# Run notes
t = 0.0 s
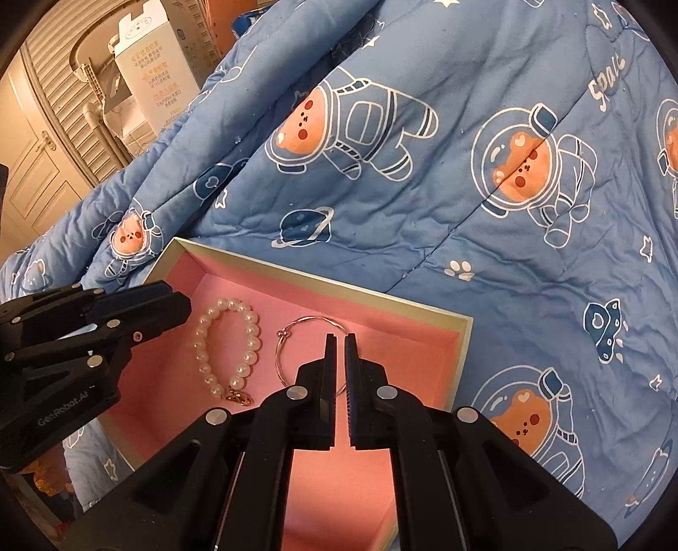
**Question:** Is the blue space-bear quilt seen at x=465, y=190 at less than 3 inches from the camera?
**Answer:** No.

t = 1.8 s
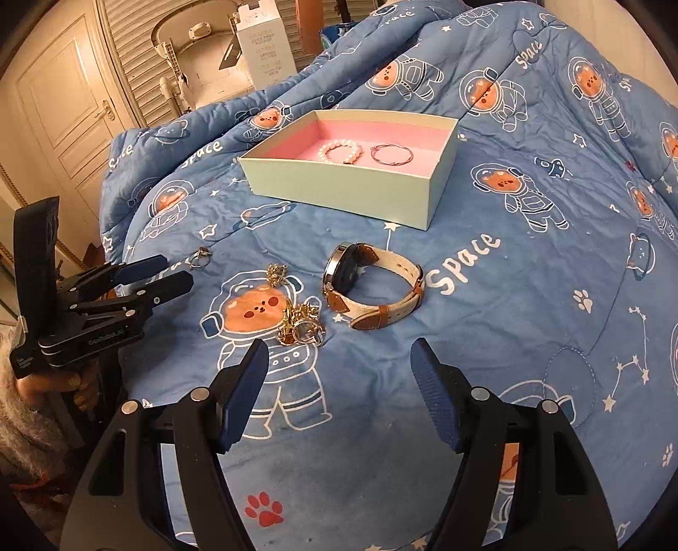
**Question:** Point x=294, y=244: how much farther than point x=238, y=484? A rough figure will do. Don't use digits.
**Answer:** Five inches.

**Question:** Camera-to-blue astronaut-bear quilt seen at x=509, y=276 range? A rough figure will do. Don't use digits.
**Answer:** Six inches.

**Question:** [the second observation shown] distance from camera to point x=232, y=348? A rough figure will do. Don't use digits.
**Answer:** Six inches.

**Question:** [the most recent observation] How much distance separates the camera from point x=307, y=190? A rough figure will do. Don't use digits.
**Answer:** Nine inches.

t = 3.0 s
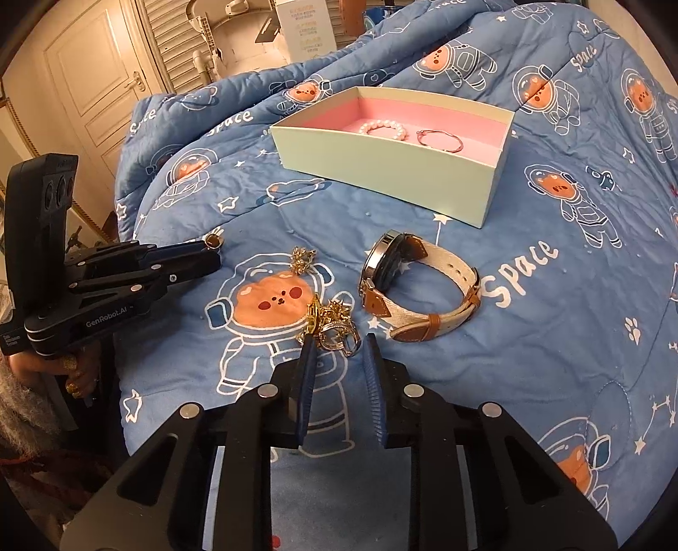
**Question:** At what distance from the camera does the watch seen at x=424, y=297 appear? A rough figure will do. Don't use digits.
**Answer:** Five inches.

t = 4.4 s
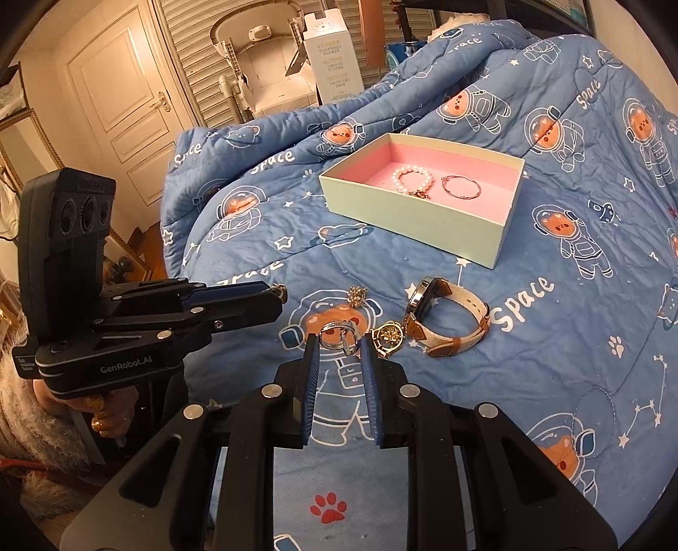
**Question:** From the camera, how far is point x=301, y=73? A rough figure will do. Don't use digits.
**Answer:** Forty-one inches.

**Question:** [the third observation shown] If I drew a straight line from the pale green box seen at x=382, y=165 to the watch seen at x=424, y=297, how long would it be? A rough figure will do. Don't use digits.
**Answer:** Four inches.

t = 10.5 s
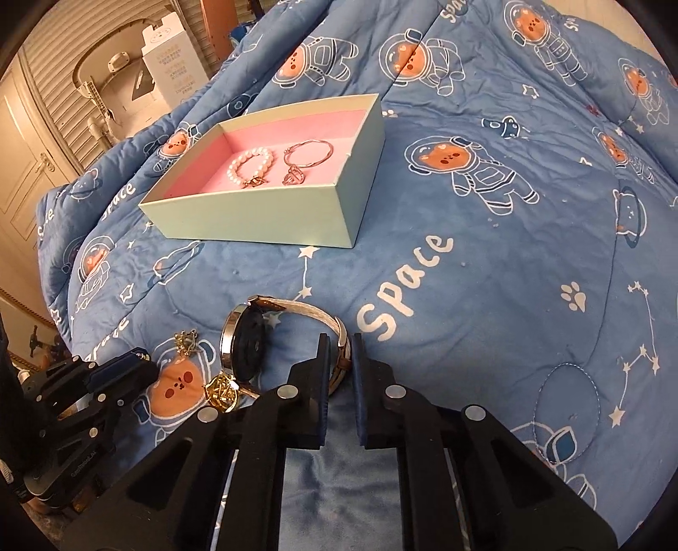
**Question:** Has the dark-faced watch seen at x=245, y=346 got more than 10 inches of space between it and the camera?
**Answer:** No.

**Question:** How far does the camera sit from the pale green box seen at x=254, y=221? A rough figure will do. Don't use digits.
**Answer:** Six inches.

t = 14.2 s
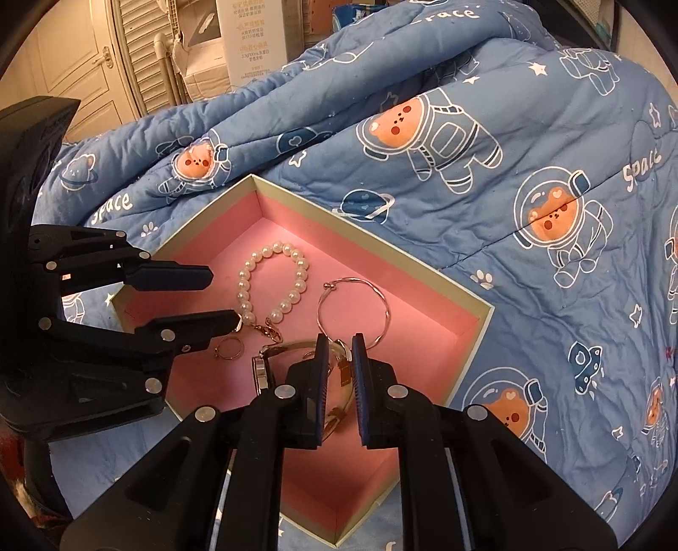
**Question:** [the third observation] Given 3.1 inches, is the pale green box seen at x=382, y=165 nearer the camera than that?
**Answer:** No.

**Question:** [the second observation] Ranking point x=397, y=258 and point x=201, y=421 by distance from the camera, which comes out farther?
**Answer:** Point x=397, y=258.

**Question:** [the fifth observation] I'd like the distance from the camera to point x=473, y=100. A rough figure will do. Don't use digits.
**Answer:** Nine inches.

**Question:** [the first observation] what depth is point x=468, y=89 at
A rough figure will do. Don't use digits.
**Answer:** Four inches.

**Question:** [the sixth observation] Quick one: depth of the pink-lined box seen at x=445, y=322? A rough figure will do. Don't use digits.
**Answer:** Seven inches.

